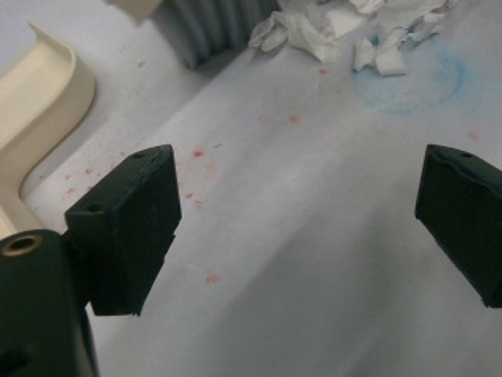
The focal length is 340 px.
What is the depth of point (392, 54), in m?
0.14
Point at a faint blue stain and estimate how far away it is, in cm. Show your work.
Location: (411, 93)
Edge pixels: (368, 103), (462, 60)
Span in pixels = sqrt((462 - 368)^2 + (103 - 60)^2) = 103 px
True span: about 4.3 cm
Distance from the camera = focal length * true span / span in pixels = 340 * 4.3 / 103 = 14.2 cm
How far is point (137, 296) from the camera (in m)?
0.07
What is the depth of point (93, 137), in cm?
17.6
